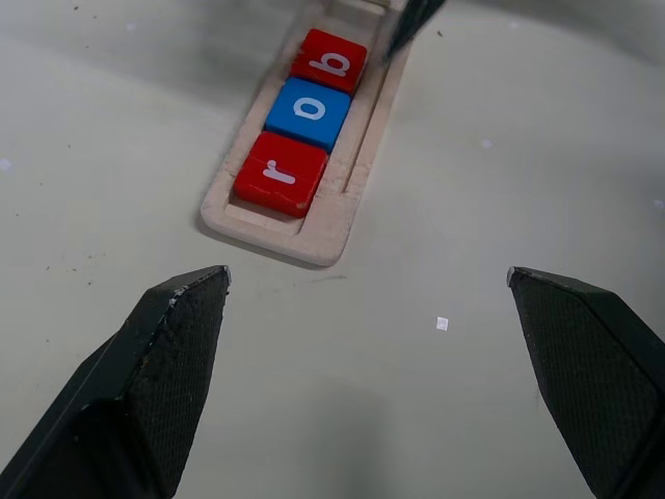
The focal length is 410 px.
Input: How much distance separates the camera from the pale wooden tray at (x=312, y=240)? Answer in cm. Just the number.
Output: 16.1
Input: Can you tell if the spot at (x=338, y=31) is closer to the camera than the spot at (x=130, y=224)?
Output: No.
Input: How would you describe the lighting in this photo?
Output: Dim and soft, with faint shadows.
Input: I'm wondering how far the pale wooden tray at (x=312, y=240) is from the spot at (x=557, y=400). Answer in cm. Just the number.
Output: 10.1
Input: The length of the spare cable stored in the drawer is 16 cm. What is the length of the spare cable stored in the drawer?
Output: The spare cable is 16 cm long.
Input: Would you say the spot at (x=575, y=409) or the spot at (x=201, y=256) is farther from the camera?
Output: spot at (x=201, y=256)
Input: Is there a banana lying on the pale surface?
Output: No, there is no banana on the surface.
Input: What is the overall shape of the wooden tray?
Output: The wooden tray is a long rectangle with rounded corners.
